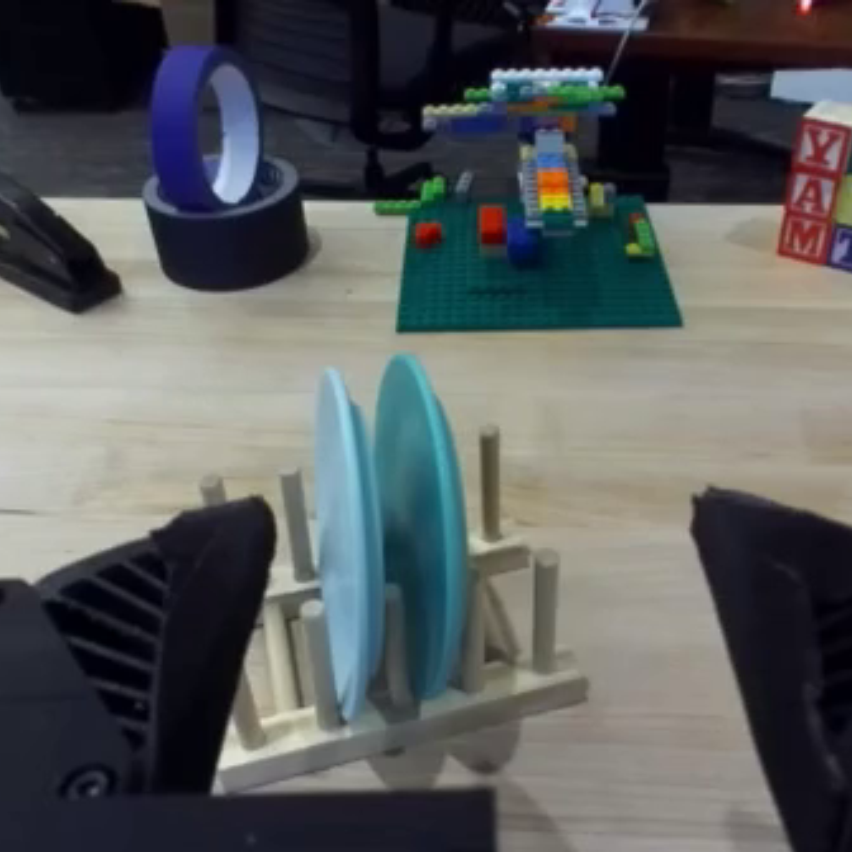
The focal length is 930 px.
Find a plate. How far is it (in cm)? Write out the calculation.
Pixel: (419, 470)
Edges: (407, 355), (439, 693)
Size in the image = sqrt((439 - 407)**2 + (693 - 355)**2) = 340 px
Actual size ~ 10.5 cm
Distance from the camera = focal length * actual size / size in the image = 930 * 10.5 / 340 = 28.7 cm
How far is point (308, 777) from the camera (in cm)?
31.2
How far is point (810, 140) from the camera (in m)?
0.527
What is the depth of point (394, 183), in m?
2.032
